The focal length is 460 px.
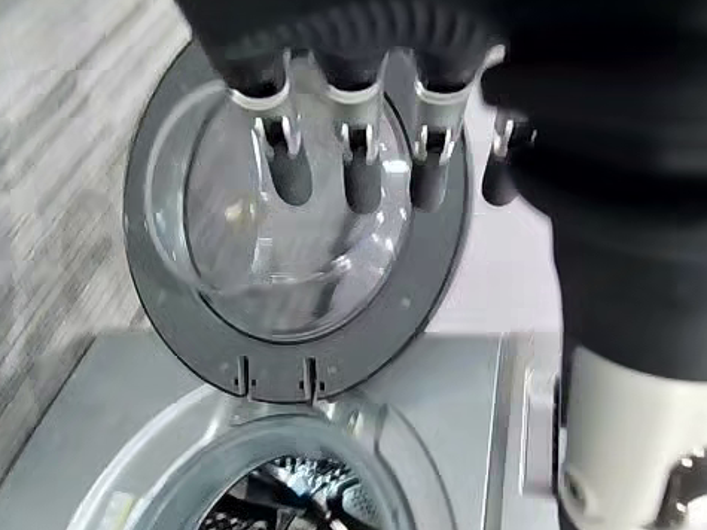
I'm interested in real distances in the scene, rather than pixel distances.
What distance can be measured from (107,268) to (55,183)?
0.480 ft

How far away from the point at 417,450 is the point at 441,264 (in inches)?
6.93

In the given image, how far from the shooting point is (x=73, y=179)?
2.586ft

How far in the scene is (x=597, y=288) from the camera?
6.0 centimetres

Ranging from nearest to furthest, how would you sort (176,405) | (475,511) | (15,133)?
1. (475,511)
2. (176,405)
3. (15,133)

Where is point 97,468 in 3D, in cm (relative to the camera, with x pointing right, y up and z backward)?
(-29.2, -23.5, -54.8)

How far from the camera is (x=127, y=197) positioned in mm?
584

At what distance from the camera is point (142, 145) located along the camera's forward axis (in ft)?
1.85

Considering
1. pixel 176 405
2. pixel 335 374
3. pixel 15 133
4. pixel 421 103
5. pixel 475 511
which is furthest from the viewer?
pixel 15 133

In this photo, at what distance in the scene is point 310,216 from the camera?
500 mm

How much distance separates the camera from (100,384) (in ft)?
2.09

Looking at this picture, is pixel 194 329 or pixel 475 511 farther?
pixel 194 329

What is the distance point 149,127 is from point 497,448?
50.0 centimetres

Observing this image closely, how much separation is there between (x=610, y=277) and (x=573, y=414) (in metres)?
0.03

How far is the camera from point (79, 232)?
786 millimetres

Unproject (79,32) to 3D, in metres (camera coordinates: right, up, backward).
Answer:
(-0.424, 0.361, -0.819)

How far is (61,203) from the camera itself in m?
0.77

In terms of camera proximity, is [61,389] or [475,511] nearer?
[475,511]

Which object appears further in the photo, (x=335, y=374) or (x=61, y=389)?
(x=61, y=389)

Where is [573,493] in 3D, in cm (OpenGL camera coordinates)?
(4.2, -4.4, -8.2)

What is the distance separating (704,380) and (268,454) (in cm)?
51.3

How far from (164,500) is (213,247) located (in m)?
0.29

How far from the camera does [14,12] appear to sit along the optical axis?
0.73m
